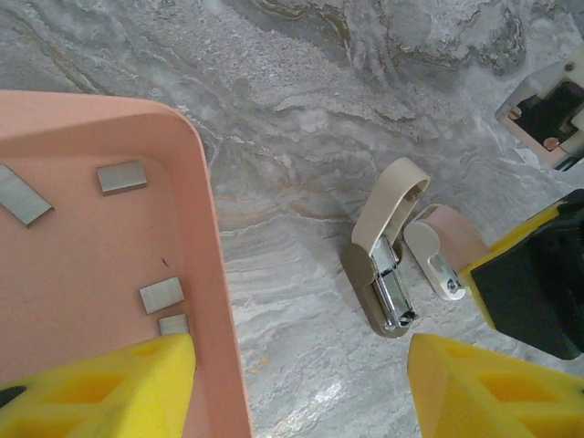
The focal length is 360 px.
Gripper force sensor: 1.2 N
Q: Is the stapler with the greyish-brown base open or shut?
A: It is open, with its top lifted up.
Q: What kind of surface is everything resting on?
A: A grey, marble-patterned surface
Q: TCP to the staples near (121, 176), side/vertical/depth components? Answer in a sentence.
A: Getting the fingertips onto the staples near (121, 176) requires moving 85 mm left, 17 mm up and 91 mm forward.
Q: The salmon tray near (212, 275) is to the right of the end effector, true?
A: No.
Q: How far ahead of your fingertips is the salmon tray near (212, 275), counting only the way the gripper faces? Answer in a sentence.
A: Counting only the direction the gripper points, the salmon tray near (212, 275) is ahead of the jaw tips by 55 mm.
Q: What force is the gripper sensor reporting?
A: 1.2 N
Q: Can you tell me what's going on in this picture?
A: Yellow gripper fingers are over a grey marbled surface, with a pinkish tray holding a few small strips of staples on the left and two small staplers on the right.
